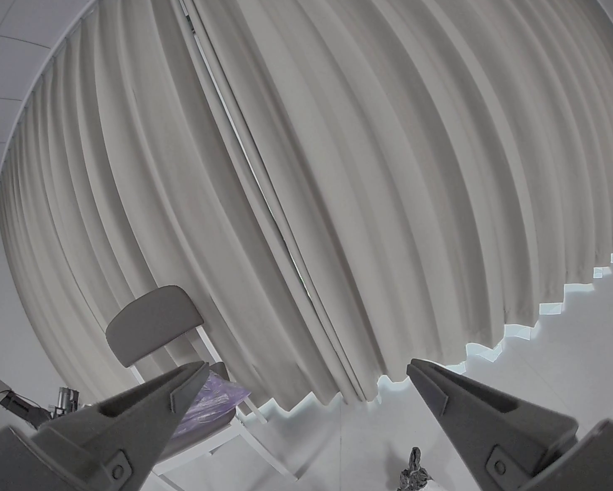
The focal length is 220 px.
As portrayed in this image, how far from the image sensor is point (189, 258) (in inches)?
29.90

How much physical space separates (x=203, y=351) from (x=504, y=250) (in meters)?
1.315

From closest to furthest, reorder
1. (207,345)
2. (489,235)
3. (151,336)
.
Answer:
(489,235) < (151,336) < (207,345)

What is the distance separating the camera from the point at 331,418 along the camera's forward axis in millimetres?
773

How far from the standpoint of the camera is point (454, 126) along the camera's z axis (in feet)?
1.831

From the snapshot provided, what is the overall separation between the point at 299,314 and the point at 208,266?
404 millimetres

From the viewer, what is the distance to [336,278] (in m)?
0.742

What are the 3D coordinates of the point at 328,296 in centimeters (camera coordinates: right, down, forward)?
(7.2, 16.8, 70.9)

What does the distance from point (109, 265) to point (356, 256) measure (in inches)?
47.66

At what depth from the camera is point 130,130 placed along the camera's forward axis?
0.752 m

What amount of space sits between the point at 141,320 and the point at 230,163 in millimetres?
687

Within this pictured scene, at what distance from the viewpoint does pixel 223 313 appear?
797mm

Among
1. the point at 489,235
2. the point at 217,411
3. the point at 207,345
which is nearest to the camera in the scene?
the point at 217,411

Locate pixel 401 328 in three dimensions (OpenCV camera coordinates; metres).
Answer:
(0.375, 0.323, 0.775)

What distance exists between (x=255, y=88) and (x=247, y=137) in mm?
194

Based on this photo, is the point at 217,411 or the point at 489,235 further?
the point at 489,235

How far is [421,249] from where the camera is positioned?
668 millimetres

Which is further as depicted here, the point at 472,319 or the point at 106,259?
the point at 106,259

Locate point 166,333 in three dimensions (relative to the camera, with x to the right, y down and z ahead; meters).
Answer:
(-0.544, 0.334, 0.714)

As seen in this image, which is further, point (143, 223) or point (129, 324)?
point (143, 223)

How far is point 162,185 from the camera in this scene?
71.5 centimetres

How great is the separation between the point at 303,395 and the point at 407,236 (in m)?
0.871

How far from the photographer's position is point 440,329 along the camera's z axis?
71.2 cm
